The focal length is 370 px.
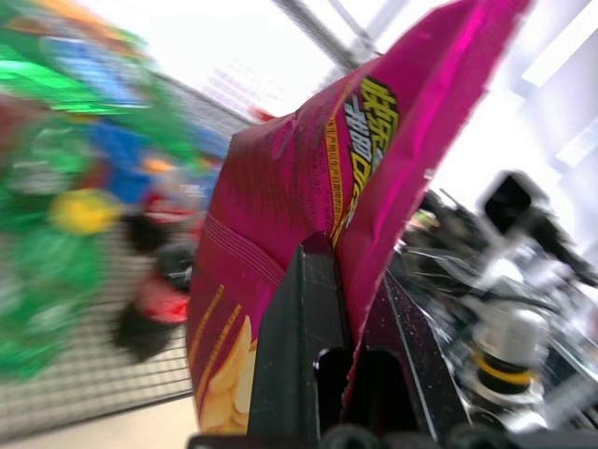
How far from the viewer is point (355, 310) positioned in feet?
0.22

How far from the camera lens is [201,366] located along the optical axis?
142mm

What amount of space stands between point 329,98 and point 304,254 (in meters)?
0.05

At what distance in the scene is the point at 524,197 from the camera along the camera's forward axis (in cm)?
26.1

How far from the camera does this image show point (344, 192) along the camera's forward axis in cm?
8.8

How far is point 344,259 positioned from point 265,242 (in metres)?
0.05

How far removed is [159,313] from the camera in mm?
334

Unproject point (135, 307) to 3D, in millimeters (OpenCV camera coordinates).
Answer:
(-150, 75, 336)

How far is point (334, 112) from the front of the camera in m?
0.10

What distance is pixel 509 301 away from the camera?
12.76 inches

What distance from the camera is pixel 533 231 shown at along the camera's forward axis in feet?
0.85

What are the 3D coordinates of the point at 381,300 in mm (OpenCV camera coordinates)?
(16, 15, 71)

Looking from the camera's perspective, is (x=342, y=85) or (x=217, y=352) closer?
(x=342, y=85)

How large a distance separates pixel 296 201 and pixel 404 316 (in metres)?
0.05

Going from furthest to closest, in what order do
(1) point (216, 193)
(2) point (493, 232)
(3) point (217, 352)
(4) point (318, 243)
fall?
(2) point (493, 232), (1) point (216, 193), (3) point (217, 352), (4) point (318, 243)

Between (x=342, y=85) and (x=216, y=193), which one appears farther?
(x=216, y=193)

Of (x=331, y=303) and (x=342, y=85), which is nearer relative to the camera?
(x=331, y=303)

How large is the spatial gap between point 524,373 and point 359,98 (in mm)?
372

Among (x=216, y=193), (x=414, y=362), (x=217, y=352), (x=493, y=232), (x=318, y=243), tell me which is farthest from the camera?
(x=493, y=232)

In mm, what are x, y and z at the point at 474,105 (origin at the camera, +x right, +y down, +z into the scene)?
(30, -21, 63)

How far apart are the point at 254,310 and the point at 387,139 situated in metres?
0.07

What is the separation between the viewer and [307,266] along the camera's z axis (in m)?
0.07
